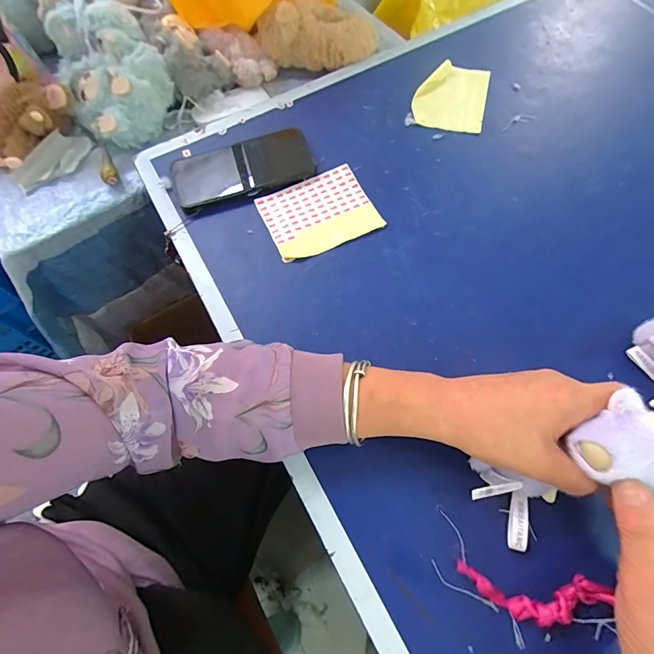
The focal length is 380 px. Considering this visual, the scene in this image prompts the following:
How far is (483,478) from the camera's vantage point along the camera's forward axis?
309 mm

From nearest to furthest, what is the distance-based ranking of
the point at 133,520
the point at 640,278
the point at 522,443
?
the point at 522,443 → the point at 640,278 → the point at 133,520

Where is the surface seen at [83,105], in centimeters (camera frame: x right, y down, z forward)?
(-31.7, -28.9, 50.1)

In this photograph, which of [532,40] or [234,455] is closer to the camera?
[234,455]

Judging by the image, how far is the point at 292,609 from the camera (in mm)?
727

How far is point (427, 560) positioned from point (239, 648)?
0.590 ft

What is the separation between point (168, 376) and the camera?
0.29m

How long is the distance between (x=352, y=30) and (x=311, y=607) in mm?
960

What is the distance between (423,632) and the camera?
0.913ft

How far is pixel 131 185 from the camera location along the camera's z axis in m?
0.50

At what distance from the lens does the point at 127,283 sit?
23.43 inches

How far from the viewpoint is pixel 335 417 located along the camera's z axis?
0.968 feet

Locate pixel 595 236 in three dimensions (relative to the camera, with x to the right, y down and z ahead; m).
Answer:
(0.284, -0.095, 0.407)

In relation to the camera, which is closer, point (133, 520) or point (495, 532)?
point (495, 532)

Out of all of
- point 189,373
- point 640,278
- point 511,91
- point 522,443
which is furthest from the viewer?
point 511,91

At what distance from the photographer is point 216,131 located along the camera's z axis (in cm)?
50.2

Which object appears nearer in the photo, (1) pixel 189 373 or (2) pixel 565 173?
(1) pixel 189 373

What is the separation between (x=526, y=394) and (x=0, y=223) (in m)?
0.61

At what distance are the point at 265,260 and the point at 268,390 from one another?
0.583ft

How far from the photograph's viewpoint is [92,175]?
49.9 cm

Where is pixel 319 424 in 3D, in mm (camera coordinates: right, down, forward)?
(-5, 75, 297)

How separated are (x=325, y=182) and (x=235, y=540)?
42.8 centimetres

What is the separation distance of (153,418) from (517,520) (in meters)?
0.28
